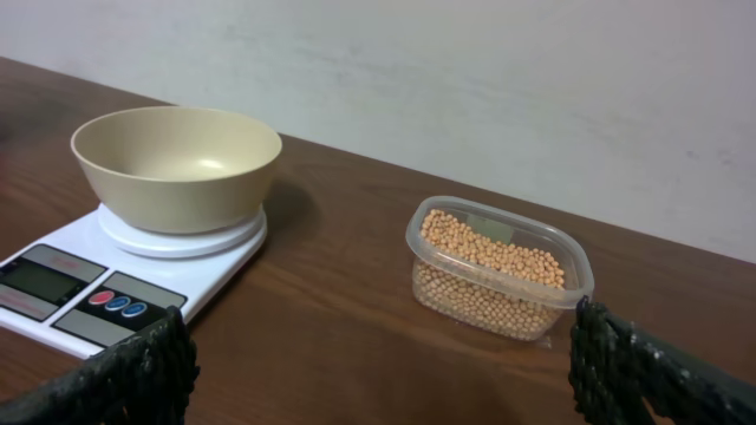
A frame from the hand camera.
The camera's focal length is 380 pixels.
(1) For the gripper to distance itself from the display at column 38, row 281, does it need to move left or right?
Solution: right
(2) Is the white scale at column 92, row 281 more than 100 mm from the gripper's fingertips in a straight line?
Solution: Yep
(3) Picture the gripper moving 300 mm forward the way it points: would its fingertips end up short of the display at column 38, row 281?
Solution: Nope
